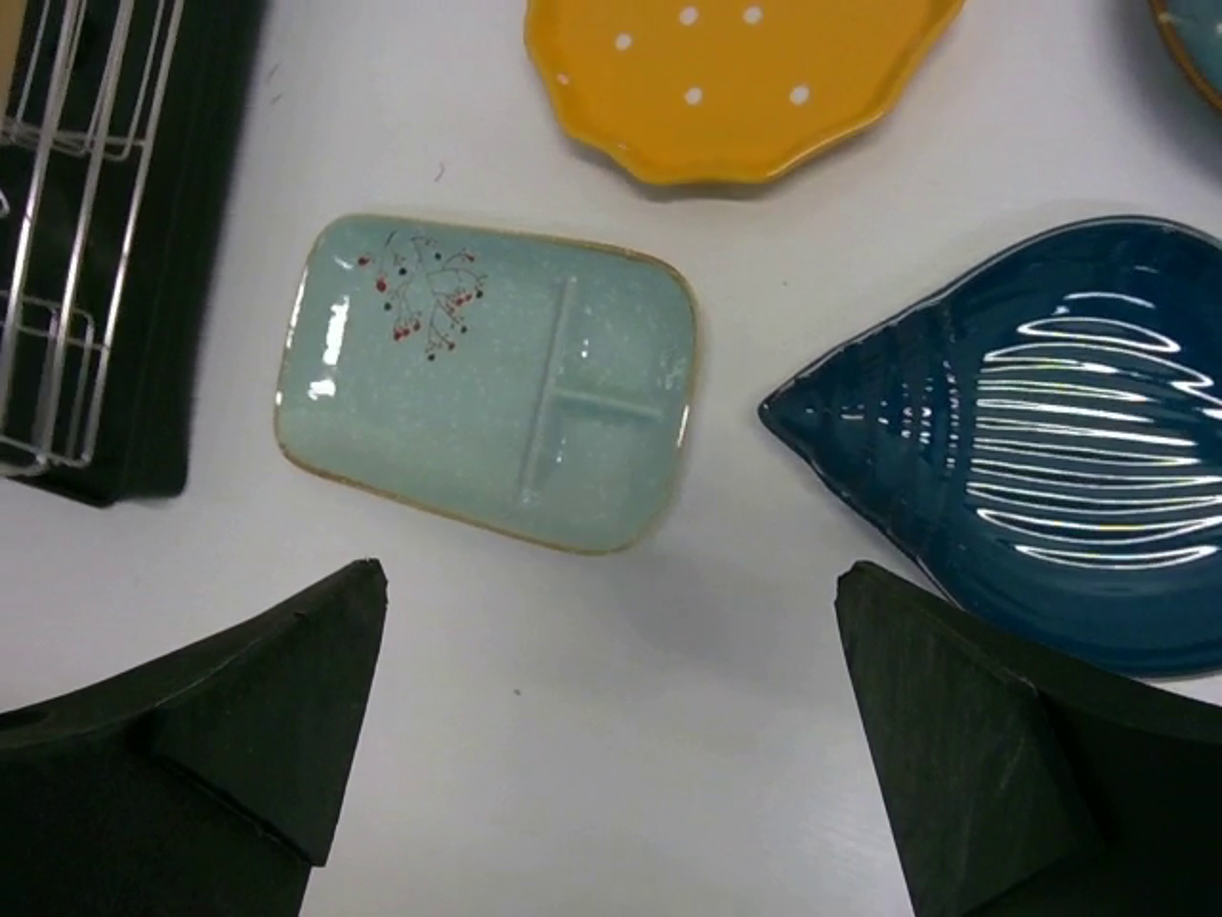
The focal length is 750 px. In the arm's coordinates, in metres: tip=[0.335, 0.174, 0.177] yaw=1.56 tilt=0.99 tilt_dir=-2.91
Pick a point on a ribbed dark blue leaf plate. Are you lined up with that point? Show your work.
Ribbed dark blue leaf plate: at (1051, 440)
Going straight down, the gripper lands at: (767, 551)
Offset right in the image ≈ 0.110 m
Offset up in the image ≈ 0.041 m
Image right, in the arm's axes = (cos(yaw), sin(yaw)) = (cos(1.56), sin(1.56)) = (0.011, 1.000)
Image up, in the arm's axes = (-sin(yaw), cos(yaw)) = (-1.000, 0.011)
Move = offset right × image right + offset up × image up = 0.110 × (0.011, 1.000) + 0.041 × (-1.000, 0.011) = (-0.040, 0.110) m
Target = tip + move = (0.335, 0.174) + (-0.040, 0.110) = (0.295, 0.284) m
Distance to move = √((-0.040)² + 0.110²) = 0.117 m
Lined up (within 0.02 m)? 0.117 ≥ 0.02, so no
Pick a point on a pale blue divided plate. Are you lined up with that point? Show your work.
Pale blue divided plate: at (487, 383)
Going straight down, the gripper lands at: (767, 551)
Offset right in the image ≈ -0.131 m
Offset up in the image ≈ 0.082 m
Image right, in the arm's axes = (cos(yaw), sin(yaw)) = (cos(1.56), sin(1.56)) = (0.011, 1.000)
Image up, in the arm's axes = (-sin(yaw), cos(yaw)) = (-1.000, 0.011)
Move = offset right × image right + offset up × image up = -0.131 × (0.011, 1.000) + 0.082 × (-1.000, 0.011) = (-0.083, -0.130) m
Target = tip + move = (0.335, 0.174) + (-0.083, -0.130) = (0.252, 0.044) m
Distance to move = √((-0.083)² + (-0.130)²) = 0.154 m
Lined up (within 0.02 m)? 0.154 ≥ 0.02, so no
